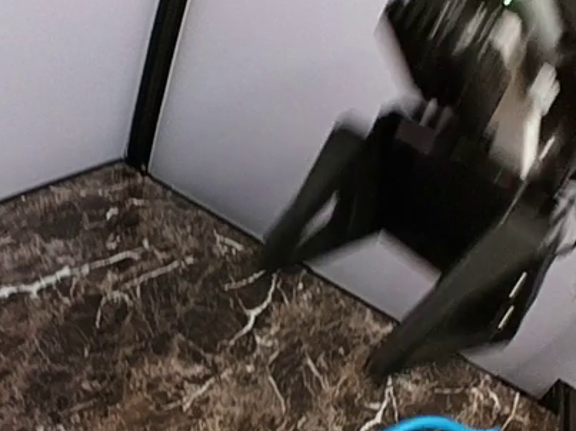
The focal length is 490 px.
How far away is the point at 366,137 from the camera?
20.4 centimetres

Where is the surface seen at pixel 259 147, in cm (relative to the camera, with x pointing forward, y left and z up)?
(68.6, 4.0, 9.6)

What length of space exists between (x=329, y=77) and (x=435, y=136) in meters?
0.430

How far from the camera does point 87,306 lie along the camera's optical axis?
0.444m

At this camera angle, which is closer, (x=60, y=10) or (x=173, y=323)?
(x=173, y=323)

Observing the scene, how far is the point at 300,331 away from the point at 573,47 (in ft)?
1.289

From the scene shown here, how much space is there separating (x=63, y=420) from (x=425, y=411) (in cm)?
34.6

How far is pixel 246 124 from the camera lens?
2.244ft

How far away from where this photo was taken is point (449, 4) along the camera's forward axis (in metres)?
0.139

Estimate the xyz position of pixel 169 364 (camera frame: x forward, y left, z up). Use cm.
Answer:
(41.8, 10.6, -13.4)

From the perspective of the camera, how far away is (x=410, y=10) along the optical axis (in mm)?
158

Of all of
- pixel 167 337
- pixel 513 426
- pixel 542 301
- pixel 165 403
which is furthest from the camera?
pixel 542 301

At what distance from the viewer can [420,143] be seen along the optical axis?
0.664 ft

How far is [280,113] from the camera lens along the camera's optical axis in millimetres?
656

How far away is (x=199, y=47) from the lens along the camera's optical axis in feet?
2.233

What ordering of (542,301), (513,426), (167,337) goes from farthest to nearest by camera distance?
(542,301), (513,426), (167,337)

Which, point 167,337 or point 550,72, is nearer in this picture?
point 550,72

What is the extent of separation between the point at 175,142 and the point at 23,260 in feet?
1.133

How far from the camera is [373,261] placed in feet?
2.155

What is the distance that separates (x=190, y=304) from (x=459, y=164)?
1.216ft

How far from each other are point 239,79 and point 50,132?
0.884 ft

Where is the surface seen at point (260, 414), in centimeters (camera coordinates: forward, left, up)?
(40.5, 2.3, -17.4)

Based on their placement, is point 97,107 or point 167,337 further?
point 97,107
